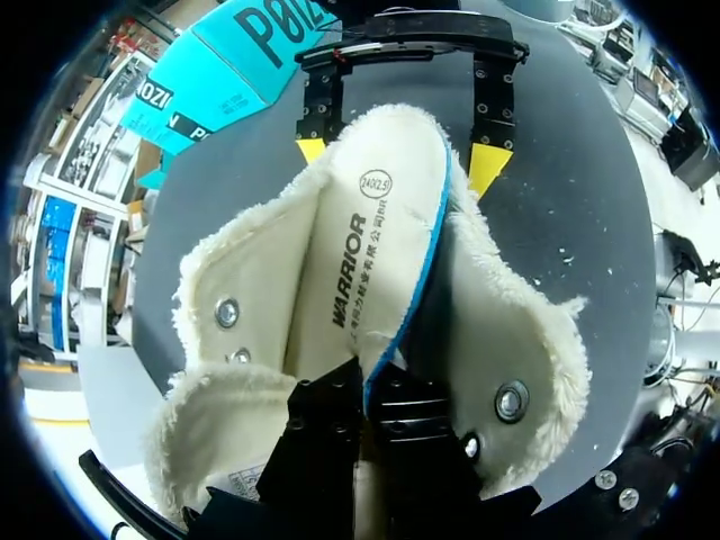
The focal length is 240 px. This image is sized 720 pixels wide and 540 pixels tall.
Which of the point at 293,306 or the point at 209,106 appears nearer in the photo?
the point at 293,306

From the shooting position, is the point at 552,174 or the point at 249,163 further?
the point at 249,163

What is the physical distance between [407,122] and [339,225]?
0.207 ft

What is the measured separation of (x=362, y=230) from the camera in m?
0.105

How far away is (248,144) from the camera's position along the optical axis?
7.58 inches

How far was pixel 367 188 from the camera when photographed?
0.343 feet

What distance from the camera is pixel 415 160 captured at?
0.097 m

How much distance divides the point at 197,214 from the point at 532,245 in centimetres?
29.5

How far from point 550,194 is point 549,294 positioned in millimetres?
64

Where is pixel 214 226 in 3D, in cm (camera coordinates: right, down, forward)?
(-14.4, -4.7, 18.8)

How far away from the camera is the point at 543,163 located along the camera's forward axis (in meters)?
0.114

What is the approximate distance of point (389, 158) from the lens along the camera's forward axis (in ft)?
0.333

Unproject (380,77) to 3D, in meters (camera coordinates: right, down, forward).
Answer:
(0.013, -0.181, 0.159)

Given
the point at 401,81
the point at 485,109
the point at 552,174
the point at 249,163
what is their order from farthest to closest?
the point at 249,163 > the point at 401,81 > the point at 552,174 > the point at 485,109

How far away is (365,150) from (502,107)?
0.074 meters

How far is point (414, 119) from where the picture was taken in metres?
0.098

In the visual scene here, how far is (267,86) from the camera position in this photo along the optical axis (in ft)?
0.636

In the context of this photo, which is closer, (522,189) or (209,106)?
(522,189)

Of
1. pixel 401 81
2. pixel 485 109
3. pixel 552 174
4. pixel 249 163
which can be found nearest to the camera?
pixel 485 109

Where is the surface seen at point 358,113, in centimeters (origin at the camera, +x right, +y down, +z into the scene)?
(-0.7, -13.1, 15.8)

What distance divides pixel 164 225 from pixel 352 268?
301mm

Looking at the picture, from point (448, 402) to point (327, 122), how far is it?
14.8cm

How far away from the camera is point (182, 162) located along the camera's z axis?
24.3 cm
